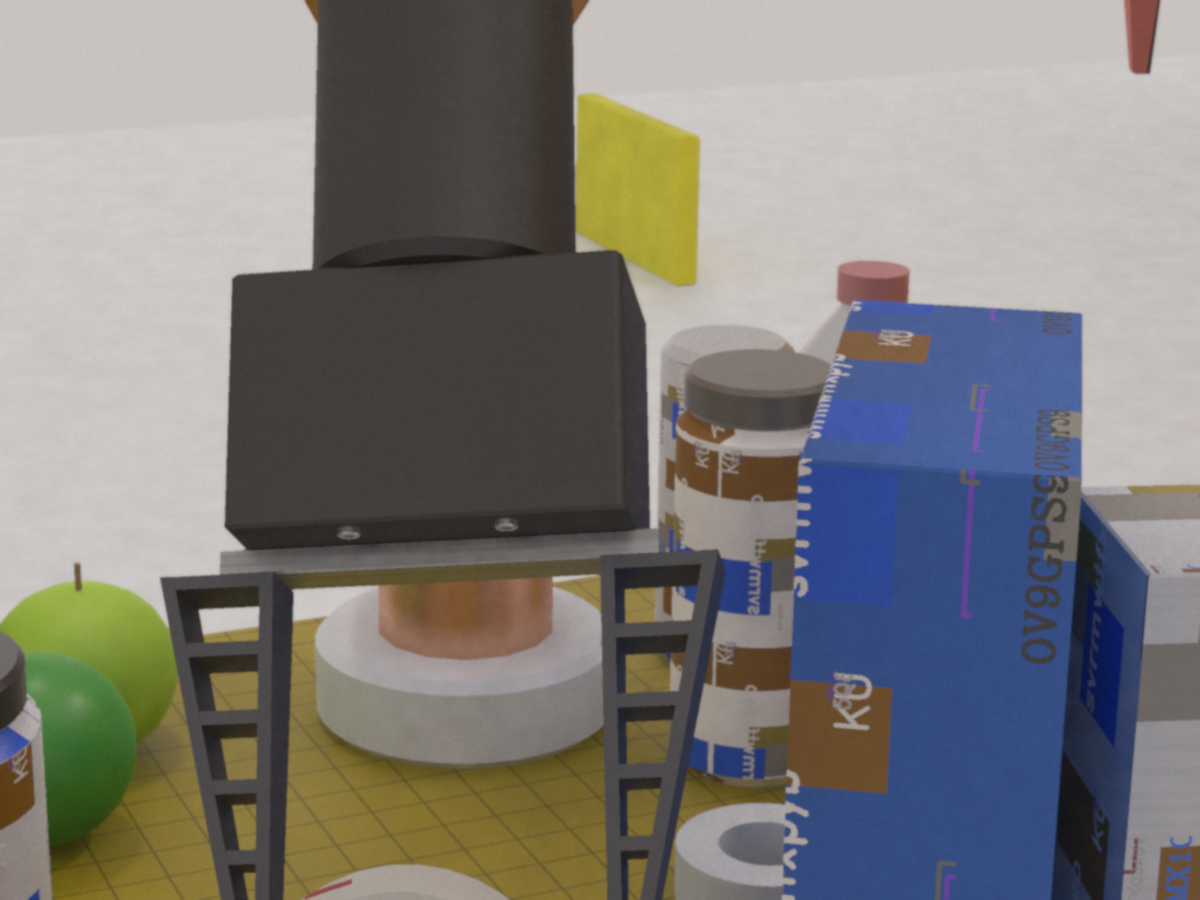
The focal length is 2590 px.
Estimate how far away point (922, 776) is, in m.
0.632
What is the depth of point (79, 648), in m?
0.925
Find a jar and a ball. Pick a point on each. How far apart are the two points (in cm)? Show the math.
Jar: at (755, 541), depth ≈ 90.8 cm
Ball: at (80, 743), depth ≈ 86.2 cm
Gap across the image ≈ 23.7 cm
Depth gap = 90.8 - 86.2 = 4.6 cm
Distance = sqrt(gap across the image^2 + depth gap^2) = sqrt(23.7^2 + 4.6^2) = 24.1 cm
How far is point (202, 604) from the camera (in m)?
0.575
